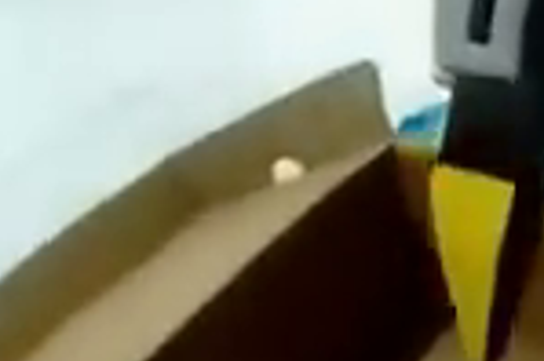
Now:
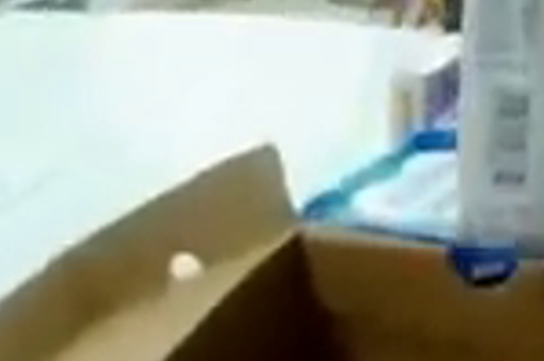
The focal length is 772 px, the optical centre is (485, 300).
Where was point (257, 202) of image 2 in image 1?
[355, 115]
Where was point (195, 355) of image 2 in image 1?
[281, 255]
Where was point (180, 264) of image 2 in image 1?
[281, 168]
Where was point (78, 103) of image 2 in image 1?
[194, 15]
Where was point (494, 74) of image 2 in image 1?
moved
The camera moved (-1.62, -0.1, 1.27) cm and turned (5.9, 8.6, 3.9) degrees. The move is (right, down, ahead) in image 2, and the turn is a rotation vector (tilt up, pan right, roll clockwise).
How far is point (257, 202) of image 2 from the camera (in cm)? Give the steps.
Same point in image 1: (355, 115)
Lens distortion: too large to triangulate
Depth by eye ≈ 30.9 cm
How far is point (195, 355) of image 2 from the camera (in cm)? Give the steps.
Same point in image 1: (281, 255)
Lens distortion: too large to triangulate
Depth by eye ≈ 24.1 cm
